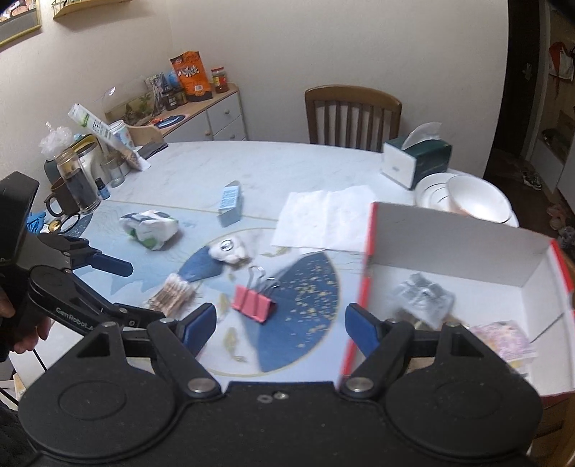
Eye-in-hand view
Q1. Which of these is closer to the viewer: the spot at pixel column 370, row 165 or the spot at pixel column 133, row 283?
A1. Of the two, the spot at pixel column 370, row 165 and the spot at pixel column 133, row 283, the one nearest the camera is the spot at pixel column 133, row 283.

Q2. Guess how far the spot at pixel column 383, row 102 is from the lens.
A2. The depth at the spot at pixel column 383, row 102 is 37.4 inches.

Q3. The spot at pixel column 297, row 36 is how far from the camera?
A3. The depth of the spot at pixel column 297, row 36 is 36.4 inches.

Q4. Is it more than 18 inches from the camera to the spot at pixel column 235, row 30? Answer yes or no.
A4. Yes

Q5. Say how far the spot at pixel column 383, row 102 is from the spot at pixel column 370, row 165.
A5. The Euclidean distance from the spot at pixel column 383, row 102 to the spot at pixel column 370, row 165 measures 24.1 inches.

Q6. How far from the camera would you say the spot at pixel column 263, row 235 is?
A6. The spot at pixel column 263, row 235 has a depth from the camera of 17.3 inches.

